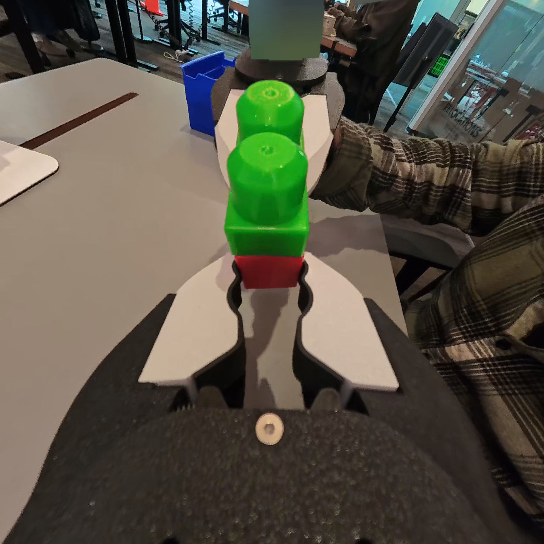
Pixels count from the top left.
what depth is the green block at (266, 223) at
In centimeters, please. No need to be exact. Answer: Approximately 8 centimetres.
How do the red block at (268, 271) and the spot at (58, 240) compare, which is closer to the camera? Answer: The red block at (268, 271).
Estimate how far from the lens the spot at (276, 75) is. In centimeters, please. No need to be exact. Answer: Approximately 17 centimetres.
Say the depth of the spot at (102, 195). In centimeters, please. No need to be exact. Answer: Approximately 32 centimetres.
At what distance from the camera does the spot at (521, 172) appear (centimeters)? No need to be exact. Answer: Approximately 30 centimetres.
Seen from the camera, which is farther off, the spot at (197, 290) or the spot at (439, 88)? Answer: The spot at (439, 88).
